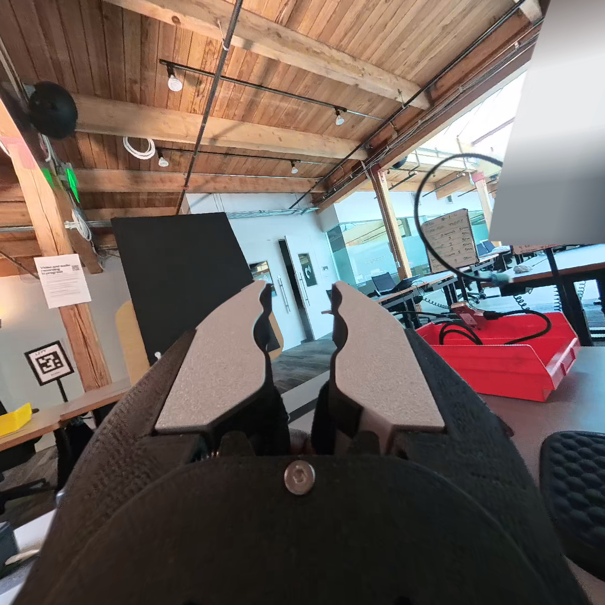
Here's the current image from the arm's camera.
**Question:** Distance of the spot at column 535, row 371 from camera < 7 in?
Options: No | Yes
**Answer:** No

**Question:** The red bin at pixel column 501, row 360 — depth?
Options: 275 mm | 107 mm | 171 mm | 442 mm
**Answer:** 442 mm

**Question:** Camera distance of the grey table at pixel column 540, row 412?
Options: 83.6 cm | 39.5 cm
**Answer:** 39.5 cm

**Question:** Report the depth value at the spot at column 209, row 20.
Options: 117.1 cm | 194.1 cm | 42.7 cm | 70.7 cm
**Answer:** 194.1 cm

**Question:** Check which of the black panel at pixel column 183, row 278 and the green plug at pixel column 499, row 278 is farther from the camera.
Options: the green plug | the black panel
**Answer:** the green plug

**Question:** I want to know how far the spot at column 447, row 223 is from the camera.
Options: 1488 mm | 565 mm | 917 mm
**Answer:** 1488 mm

